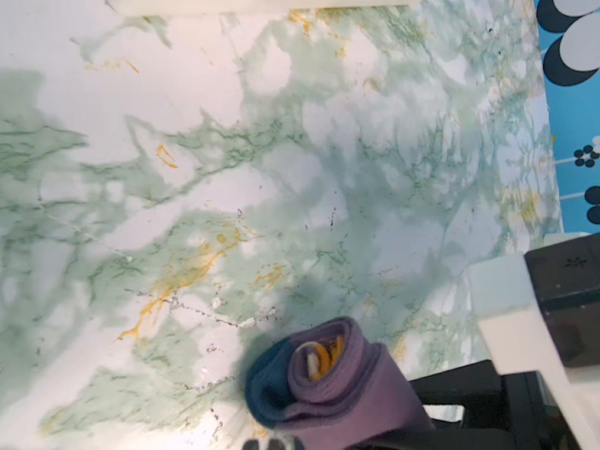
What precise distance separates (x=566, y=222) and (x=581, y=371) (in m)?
0.656

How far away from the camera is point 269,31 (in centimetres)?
23.1

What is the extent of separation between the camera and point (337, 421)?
0.180 meters

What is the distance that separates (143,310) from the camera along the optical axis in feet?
0.532

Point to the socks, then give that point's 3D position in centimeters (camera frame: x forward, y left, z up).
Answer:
(332, 395), at (18.1, -1.4, -7.2)

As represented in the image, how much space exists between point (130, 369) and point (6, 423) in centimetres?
4.5

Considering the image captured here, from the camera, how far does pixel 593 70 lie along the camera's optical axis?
26.07 inches

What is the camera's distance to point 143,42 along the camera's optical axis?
17.3 cm

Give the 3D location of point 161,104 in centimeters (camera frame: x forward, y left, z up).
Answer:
(17.7, 6.4, 5.2)

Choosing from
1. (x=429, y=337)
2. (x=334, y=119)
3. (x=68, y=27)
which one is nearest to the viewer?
(x=68, y=27)

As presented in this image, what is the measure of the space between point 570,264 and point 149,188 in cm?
16.0

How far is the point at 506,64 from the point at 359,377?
0.484 m

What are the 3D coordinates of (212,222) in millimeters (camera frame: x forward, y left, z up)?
(192, 43, 1)

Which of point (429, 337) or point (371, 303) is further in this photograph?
point (429, 337)

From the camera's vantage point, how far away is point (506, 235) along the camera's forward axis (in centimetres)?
47.8

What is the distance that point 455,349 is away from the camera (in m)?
0.363

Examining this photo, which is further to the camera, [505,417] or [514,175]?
[514,175]

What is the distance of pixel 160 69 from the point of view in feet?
0.584
